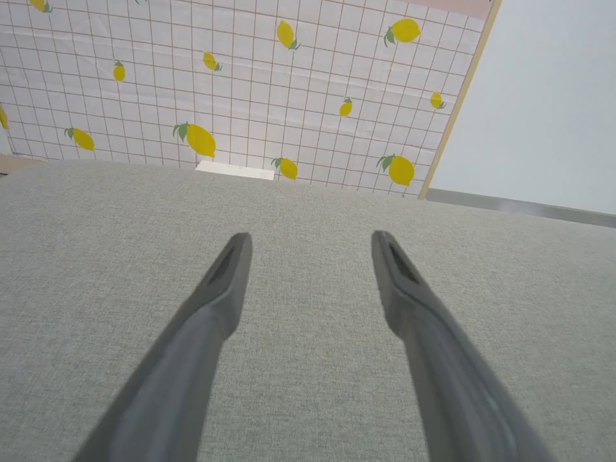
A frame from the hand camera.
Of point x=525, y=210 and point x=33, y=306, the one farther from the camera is point x=525, y=210.
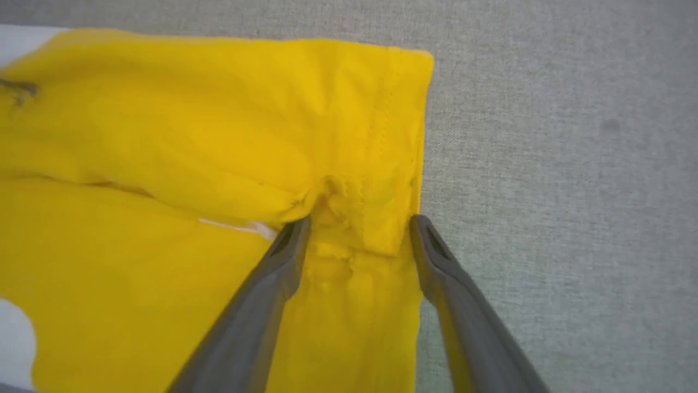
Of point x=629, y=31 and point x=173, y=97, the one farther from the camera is point x=629, y=31.
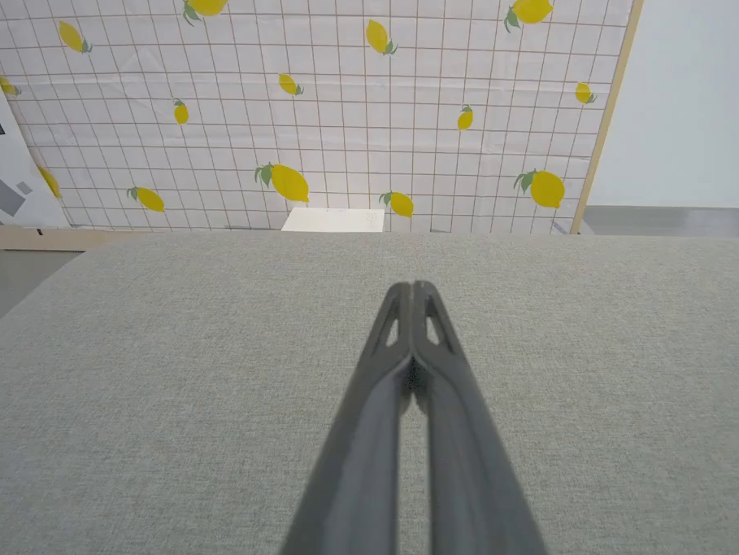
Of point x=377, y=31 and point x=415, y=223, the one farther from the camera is point x=415, y=223.
